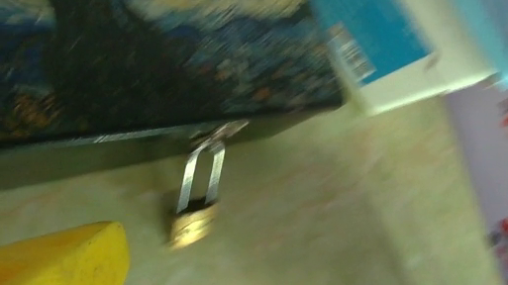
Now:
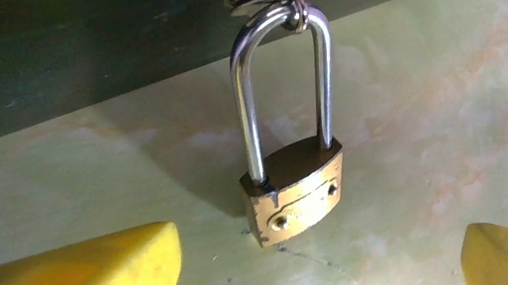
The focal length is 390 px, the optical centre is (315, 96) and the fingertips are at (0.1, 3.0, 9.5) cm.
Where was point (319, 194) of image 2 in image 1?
[204, 221]
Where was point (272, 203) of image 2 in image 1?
[182, 222]
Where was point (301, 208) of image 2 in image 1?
[193, 227]
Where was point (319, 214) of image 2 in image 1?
[200, 234]
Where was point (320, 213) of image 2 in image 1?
[200, 233]
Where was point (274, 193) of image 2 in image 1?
[185, 216]
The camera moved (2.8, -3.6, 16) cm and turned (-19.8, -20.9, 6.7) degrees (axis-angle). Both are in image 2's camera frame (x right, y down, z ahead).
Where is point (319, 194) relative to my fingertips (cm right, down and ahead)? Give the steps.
Same point in image 1: (204, 221)
Lens distortion: small
Without the rotation = (204, 221) rotated by (19.8, 20.9, -6.7) degrees = (358, 83)
Shift in y = 83 - 194 = -111 px
Pixels from centre = 83 - 96 = -13 px
Depth = (focal length * move down - pixels from centre * move ahead) / shift = (390 * (-3.6) - (-13) * 16) / (-111) = (-1404 - (-208)) / (-111) = -1196 / (-111) = 10.8 cm
Right of the camera = (x - centre x) * depth / focal length = (319 - 315) * 10.8 / 390 = 0.1 cm
Down from the camera = (y - centre y) * depth / focal length = (194 - 96) * 10.8 / 390 = 2.7 cm
From the fingertips = (right, down, depth) - fingertips = (0.1, 2.7, 10.8) - (0.1, 3.0, 9.5) = (0.0, -0.3, 1.3) cm
Between the fingers? maybe
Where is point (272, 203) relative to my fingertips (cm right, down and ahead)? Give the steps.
Same point in image 1: (182, 222)
Lens distortion: small
Without the rotation = (182, 222) rotated by (19.8, 20.9, -6.7) degrees = (339, 85)
Shift in y = 85 - 203 = -118 px
Pixels from centre = 85 - 96 = -11 px
Depth = (focal length * move down - pixels from centre * move ahead) / shift = (390 * (-3.6) - (-11) * 16) / (-118) = (-1404 - (-176)) / (-118) = -1228 / (-118) = 10.4 cm
Right of the camera = (x - centre x) * depth / focal length = (272 - 315) * 10.4 / 390 = -1.1 cm
Down from the camera = (y - centre y) * depth / focal length = (203 - 96) * 10.4 / 390 = 2.9 cm
From the fingertips = (right, down, depth) - fingertips = (-1.1, 2.9, 10.4) - (0.1, 3.0, 9.5) = (-1.2, -0.1, 0.9) cm
Between the fingers? maybe
